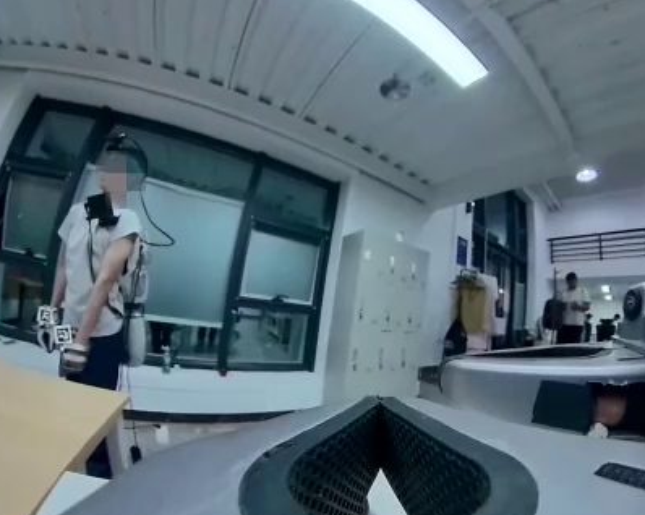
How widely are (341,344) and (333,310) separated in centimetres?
35.1

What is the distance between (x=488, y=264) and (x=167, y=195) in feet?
17.067

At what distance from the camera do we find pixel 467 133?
1.924 meters

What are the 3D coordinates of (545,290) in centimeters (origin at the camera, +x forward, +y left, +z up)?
(480.0, -584.4, -80.8)

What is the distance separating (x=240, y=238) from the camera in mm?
2369

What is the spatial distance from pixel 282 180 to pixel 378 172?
1058 millimetres

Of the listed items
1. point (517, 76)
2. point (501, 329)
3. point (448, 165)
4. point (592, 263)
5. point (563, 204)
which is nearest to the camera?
point (517, 76)

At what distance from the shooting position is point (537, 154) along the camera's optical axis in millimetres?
1755

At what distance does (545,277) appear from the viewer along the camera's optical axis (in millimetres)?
4885

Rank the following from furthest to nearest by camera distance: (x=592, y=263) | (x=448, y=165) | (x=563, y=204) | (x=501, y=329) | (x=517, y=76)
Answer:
(x=563, y=204)
(x=592, y=263)
(x=501, y=329)
(x=448, y=165)
(x=517, y=76)

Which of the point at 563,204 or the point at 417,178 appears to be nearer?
the point at 417,178

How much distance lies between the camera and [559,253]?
482.4 centimetres

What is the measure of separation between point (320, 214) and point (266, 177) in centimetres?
70.2

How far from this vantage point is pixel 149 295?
1993 mm

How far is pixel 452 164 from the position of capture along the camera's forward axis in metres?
2.435

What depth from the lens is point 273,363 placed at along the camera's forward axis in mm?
2378

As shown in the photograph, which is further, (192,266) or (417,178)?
(417,178)

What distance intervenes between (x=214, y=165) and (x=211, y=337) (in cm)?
163.6

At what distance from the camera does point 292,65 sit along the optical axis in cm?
169.9

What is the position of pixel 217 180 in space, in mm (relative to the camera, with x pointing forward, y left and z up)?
(2380, 1040, 756)

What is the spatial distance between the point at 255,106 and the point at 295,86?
0.442 meters

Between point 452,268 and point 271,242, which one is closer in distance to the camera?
point 271,242

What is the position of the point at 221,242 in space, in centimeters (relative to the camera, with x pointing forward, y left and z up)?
(231.3, 95.6, 15.0)
